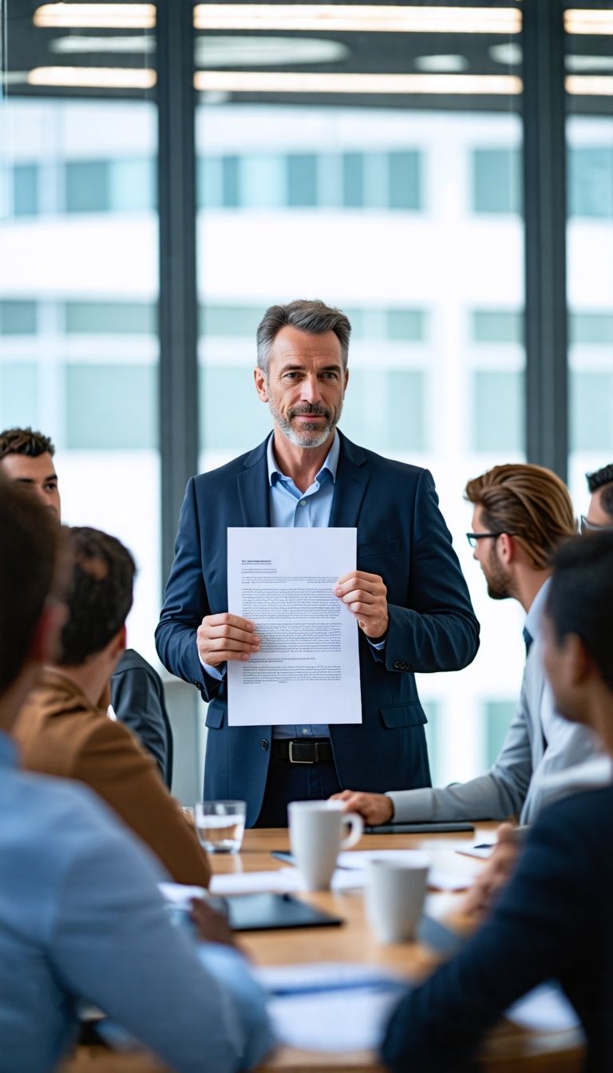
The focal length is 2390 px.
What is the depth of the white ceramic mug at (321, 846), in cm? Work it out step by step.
Edges: (325, 801), (325, 890)
True size ≈ 11.9 cm
Size in the image = 890 − 801 = 89 px
Depth = focal length × true size ÷ size in the image = 2390 × 11.9 ÷ 89 = 319.6 cm
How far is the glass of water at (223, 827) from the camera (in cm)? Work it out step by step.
Edges: (219, 801), (219, 853)
True size ≈ 7.3 cm
Size in the image = 853 − 801 = 52 px
Depth = focal length × true size ÷ size in the image = 2390 × 7.3 ÷ 52 = 335.5 cm
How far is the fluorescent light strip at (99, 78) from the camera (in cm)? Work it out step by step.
Edges: (27, 75), (156, 78)
True size ≈ 27.8 cm
Size in the image = √((156 − 27)² + (78 − 75)²) = 129 px
Depth = focal length × true size ÷ size in the image = 2390 × 27.8 ÷ 129 = 515.1 cm
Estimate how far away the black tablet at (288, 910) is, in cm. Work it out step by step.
Edges: (230, 926), (341, 919)
True size ≈ 14.2 cm
Size in the image = √((341 − 230)² + (926 − 919)²) = 111 px
Depth = focal length × true size ÷ size in the image = 2390 × 14.2 ÷ 111 = 305.7 cm
